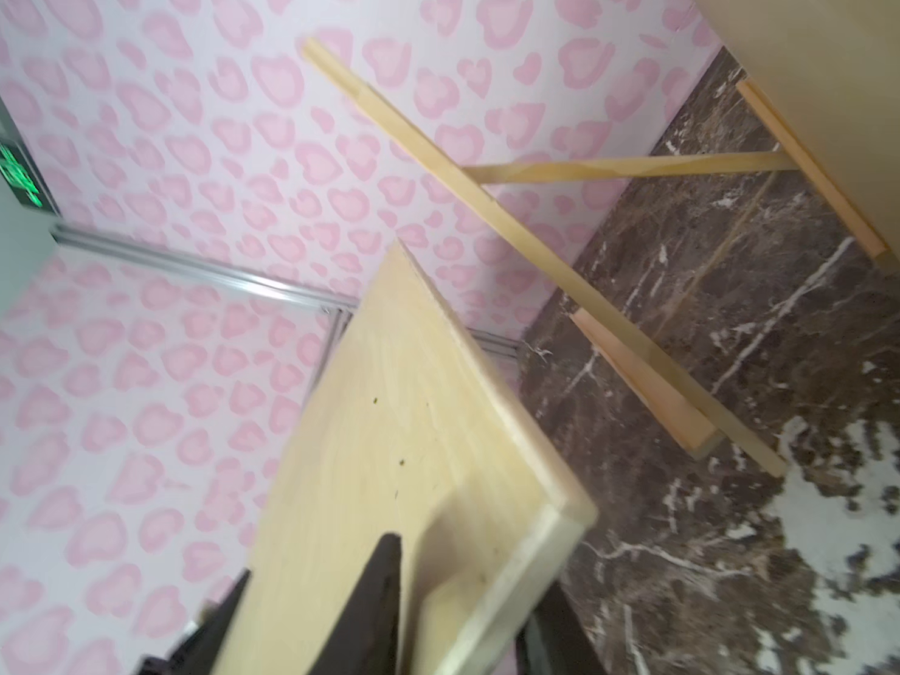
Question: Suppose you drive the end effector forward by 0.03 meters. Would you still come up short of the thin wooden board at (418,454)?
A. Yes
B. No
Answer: B

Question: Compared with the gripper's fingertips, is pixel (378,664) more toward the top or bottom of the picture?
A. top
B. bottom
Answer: B

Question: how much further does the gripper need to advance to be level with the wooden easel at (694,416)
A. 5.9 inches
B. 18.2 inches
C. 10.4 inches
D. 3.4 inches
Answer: A

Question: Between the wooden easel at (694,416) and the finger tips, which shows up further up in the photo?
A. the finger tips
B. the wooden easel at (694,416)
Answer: B

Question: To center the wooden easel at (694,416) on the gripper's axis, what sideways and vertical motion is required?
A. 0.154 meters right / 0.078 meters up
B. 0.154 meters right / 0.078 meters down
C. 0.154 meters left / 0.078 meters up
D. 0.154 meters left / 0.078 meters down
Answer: B

